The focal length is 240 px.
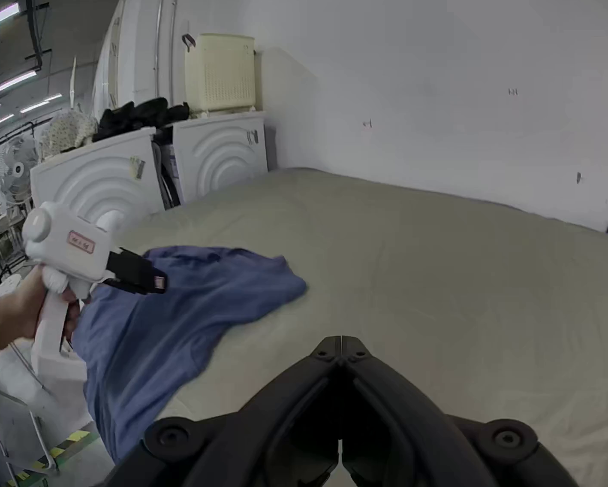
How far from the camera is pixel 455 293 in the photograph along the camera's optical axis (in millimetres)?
362

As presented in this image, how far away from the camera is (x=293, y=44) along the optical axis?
1070 mm

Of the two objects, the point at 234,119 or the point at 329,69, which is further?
the point at 234,119

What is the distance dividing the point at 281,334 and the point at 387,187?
798 mm

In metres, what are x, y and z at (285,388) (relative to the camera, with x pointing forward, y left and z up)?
(0.072, 0.008, -0.048)

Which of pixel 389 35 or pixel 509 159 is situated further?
pixel 389 35

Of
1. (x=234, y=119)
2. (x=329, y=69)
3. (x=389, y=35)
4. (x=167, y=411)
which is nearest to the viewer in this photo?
(x=167, y=411)

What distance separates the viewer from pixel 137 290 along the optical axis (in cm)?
31.3

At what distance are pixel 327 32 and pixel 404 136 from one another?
68.3 centimetres

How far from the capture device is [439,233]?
0.559 meters

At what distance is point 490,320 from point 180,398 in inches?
17.97

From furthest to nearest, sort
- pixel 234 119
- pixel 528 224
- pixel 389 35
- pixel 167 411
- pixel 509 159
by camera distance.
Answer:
pixel 234 119 → pixel 389 35 → pixel 509 159 → pixel 528 224 → pixel 167 411

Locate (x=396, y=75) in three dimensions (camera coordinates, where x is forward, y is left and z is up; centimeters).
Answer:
(83.2, -37.5, 72.7)

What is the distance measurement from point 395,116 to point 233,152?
2.678 feet

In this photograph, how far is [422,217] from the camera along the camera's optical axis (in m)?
0.656

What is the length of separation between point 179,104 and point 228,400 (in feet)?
6.601

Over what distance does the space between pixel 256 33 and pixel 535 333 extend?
6.220 feet

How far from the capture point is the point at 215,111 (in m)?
1.159

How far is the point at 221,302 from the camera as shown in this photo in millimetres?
397

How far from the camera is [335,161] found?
1.229 metres

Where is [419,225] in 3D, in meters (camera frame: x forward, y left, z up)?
(0.609, -0.311, 0.047)

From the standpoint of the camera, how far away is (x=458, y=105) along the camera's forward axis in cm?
72.8

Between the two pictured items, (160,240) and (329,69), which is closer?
(160,240)
